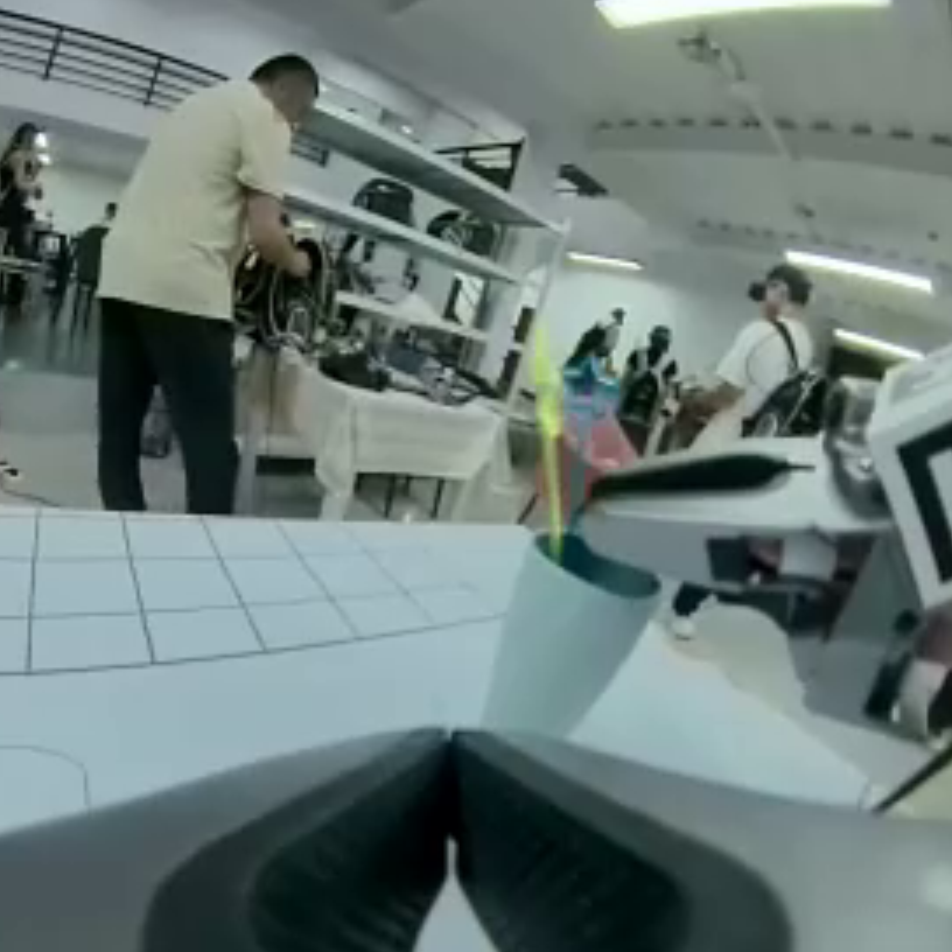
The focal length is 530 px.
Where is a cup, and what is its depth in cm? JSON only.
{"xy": [575, 621], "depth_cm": 25.7}
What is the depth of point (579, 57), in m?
2.732
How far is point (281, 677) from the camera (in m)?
0.300
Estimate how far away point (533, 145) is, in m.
3.526
